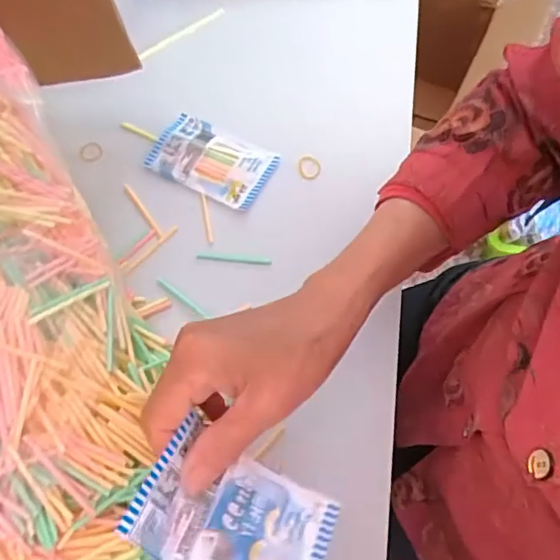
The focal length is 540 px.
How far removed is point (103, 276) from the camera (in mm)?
383

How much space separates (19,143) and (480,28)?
44.61 inches

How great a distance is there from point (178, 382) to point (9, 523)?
5.55 inches

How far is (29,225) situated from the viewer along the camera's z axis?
0.365 m

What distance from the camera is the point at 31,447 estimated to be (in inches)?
12.44

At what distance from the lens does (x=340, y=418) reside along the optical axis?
0.493m

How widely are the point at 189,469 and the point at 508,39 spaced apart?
1151mm

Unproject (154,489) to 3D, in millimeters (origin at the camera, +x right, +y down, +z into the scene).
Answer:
(-59, 98, 252)

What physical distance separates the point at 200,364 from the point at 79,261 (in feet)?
0.531

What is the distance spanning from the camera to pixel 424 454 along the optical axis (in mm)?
446

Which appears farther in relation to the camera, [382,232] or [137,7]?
[137,7]

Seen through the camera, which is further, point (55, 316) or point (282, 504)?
point (55, 316)

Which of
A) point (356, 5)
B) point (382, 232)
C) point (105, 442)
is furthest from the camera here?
point (356, 5)

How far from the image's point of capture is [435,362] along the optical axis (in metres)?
0.464

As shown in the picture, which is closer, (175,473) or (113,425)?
(175,473)

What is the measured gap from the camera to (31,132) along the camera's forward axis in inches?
15.35

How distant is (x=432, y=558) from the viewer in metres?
0.432

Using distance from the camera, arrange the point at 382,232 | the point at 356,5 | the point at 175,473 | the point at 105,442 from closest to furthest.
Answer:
the point at 175,473 < the point at 382,232 < the point at 105,442 < the point at 356,5

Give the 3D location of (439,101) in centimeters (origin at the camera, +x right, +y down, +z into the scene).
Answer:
(39.8, -44.6, 134.5)

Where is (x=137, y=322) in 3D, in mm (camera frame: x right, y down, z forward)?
(-106, 32, 401)

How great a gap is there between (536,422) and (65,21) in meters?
0.448

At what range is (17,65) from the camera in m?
0.417

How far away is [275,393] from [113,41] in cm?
34.7
